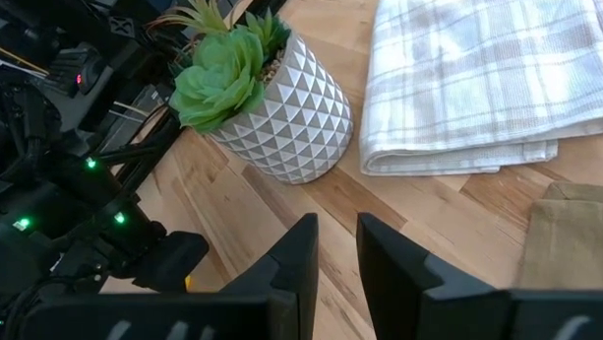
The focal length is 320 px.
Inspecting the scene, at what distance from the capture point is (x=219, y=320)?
0.037 metres

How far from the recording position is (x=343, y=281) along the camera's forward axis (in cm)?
28.8

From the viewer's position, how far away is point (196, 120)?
0.271 meters

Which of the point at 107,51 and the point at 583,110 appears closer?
the point at 583,110

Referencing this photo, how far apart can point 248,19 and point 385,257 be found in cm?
26.2

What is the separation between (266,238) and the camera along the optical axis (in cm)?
36.6

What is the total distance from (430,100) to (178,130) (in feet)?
1.528

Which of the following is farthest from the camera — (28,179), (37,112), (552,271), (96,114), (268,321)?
(96,114)

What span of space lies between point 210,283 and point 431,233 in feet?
0.869

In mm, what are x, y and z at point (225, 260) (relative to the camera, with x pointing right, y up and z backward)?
(-91, -109, -388)

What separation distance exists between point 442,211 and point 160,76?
50.6cm

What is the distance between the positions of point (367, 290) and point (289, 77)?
213mm

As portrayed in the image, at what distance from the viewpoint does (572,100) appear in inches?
8.74

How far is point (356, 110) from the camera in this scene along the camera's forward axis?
368 millimetres

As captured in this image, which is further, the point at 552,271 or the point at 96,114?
the point at 96,114

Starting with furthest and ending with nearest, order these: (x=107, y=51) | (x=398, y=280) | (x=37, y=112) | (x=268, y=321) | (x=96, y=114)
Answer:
(x=96, y=114), (x=107, y=51), (x=37, y=112), (x=398, y=280), (x=268, y=321)

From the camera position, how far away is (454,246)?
0.246 meters

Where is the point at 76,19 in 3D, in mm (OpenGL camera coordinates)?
(-303, 202, -437)

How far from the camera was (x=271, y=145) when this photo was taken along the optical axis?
298 mm

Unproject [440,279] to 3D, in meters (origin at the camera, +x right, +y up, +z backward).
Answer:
(0.027, -0.021, -0.062)

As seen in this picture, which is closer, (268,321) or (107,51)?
(268,321)

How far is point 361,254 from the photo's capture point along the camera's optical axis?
9.8cm
